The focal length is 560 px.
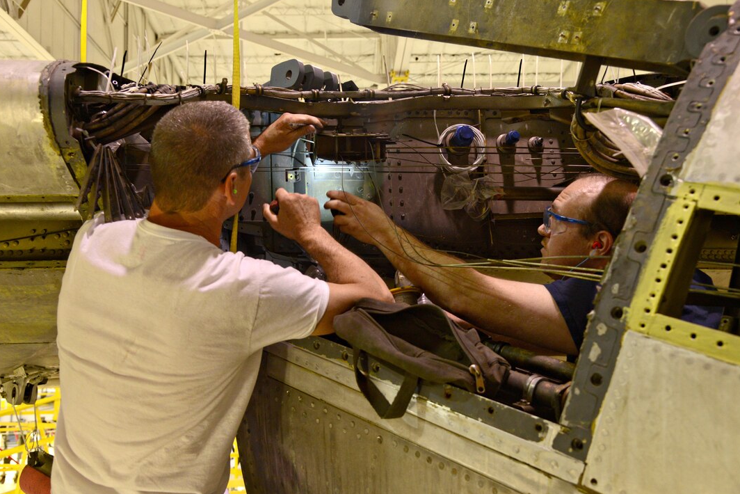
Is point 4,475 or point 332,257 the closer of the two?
point 332,257

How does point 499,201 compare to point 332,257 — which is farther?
point 499,201

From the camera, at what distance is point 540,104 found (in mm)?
3163

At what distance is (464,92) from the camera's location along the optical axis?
10.4ft

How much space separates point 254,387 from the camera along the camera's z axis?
8.59 ft

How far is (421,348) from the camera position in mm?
2167

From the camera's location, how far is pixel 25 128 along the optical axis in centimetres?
272

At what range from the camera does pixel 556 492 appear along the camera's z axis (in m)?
1.68

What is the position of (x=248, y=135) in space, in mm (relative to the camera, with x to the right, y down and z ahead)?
(-465, -428, 2153)

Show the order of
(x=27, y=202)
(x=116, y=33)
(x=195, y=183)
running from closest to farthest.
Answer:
(x=195, y=183), (x=27, y=202), (x=116, y=33)

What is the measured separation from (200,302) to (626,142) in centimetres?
151

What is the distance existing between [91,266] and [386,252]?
1357mm

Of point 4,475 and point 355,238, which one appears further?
point 4,475

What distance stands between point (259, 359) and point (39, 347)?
2.05m

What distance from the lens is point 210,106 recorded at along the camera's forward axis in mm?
2063

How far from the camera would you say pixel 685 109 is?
1.72 m

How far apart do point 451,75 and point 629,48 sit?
34.5 ft

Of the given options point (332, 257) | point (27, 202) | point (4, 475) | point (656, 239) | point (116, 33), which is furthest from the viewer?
point (116, 33)

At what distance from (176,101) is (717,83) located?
2358 mm

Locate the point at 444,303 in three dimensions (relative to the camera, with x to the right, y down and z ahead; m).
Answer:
(0.35, 0.27, 2.69)

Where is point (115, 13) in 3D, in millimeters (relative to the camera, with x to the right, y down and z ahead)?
(-3995, -3667, 8833)

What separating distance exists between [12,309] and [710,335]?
3392 mm

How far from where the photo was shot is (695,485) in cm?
146
